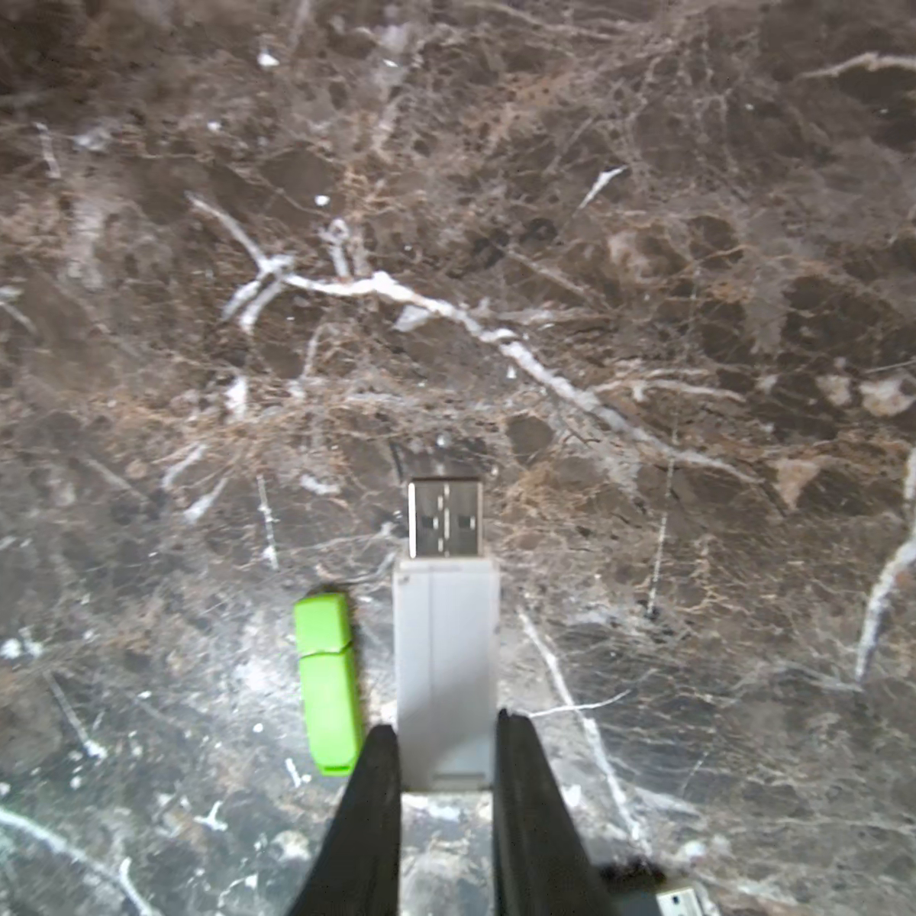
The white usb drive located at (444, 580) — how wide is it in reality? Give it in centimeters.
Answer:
2 centimetres
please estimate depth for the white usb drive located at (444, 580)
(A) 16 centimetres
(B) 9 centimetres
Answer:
B
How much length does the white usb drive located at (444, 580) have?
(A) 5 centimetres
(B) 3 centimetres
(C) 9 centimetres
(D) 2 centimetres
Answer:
A
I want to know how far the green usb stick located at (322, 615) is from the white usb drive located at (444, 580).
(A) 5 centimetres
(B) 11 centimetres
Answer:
B
